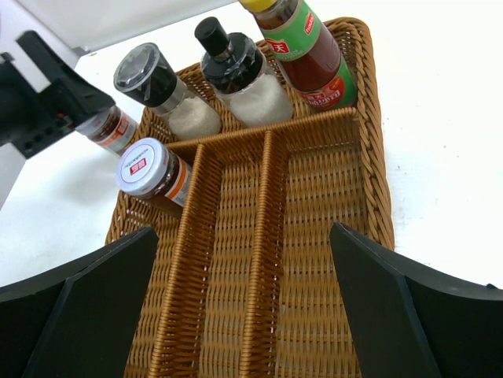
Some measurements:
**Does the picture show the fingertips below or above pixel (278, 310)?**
The fingertips appear above pixel (278, 310) in the picture.

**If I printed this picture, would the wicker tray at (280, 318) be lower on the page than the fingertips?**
Yes.

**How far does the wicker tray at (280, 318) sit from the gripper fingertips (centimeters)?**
16.2 centimeters away.

